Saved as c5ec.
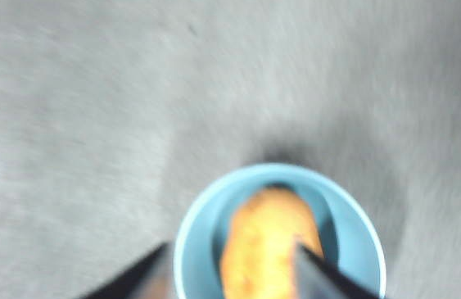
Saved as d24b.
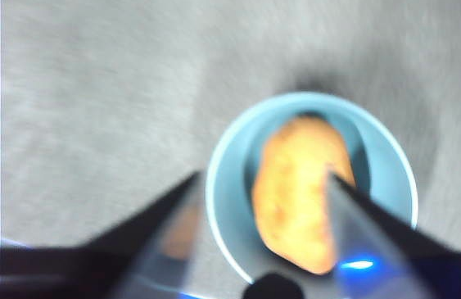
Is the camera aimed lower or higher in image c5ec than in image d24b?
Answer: Higher
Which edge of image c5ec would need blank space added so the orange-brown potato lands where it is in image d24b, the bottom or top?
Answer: Bottom
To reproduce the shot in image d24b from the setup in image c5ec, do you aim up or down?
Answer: Down
